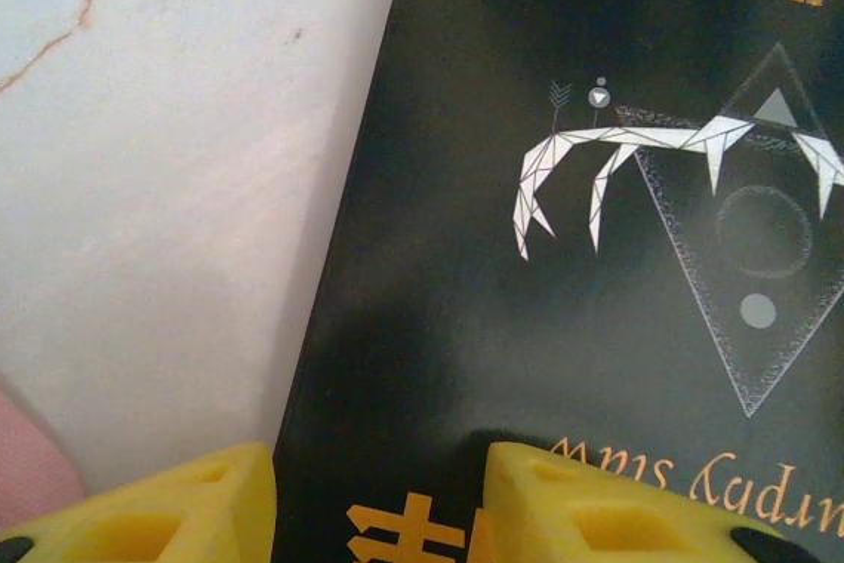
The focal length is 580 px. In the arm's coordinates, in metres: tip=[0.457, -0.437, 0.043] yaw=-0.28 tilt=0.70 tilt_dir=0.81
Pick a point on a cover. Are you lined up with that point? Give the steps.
Cover: at (378, 540)
Spot straight below the gripper: (380, 473)
Gap right in the image ≈ 0.000 m
Gap up in the image ≈ -0.009 m
Image right, in the arm's axes = (cos(yaw), sin(yaw)) = (cos(-0.28), sin(-0.28)) = (0.961, -0.276)
Image up, in the arm's axes = (-sin(yaw), cos(yaw)) = (0.276, 0.961)
Move = gap right × image right + gap up × image up = 0.000 × (0.961, -0.276) + (-0.009) × (0.276, 0.961) = (-0.002, -0.009) m
Target = tip + move = (0.457, -0.437) + (-0.002, -0.009) = (0.455, -0.446) m
Distance to move = √((-0.002)² + (-0.009)²) = 0.009 m
Lined up (within 0.02 m)? 0.009 < 0.02, so yes
